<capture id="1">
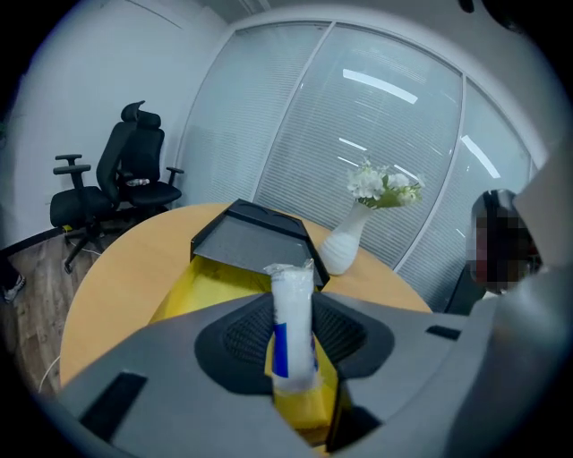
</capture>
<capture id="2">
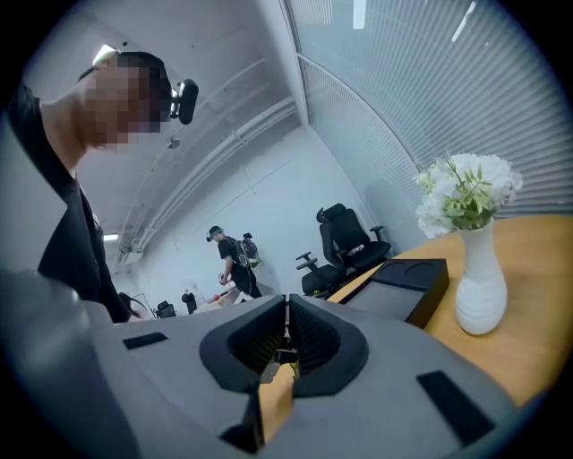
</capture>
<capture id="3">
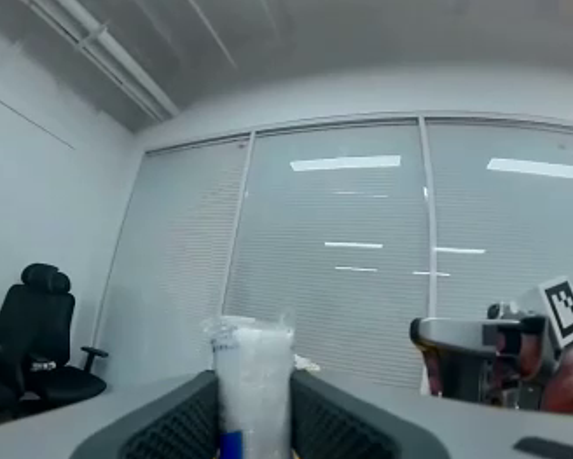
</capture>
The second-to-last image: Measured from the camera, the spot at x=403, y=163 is 0.652 m away.
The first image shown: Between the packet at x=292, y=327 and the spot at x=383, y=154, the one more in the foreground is the packet at x=292, y=327.
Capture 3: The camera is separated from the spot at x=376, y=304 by 1.246 m.
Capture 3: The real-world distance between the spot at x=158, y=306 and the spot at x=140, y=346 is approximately 0.313 m.
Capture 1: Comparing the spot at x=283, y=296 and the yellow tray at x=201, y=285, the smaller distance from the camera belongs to the spot at x=283, y=296.
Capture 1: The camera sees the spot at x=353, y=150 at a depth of 0.668 m.
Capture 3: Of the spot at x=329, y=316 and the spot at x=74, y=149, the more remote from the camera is the spot at x=74, y=149.
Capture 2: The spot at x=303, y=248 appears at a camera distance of 2.057 m.
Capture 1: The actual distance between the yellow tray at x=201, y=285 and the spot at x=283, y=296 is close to 0.157 m.
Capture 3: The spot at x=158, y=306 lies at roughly 1.570 m from the camera.
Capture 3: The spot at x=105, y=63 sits 1.531 m from the camera.
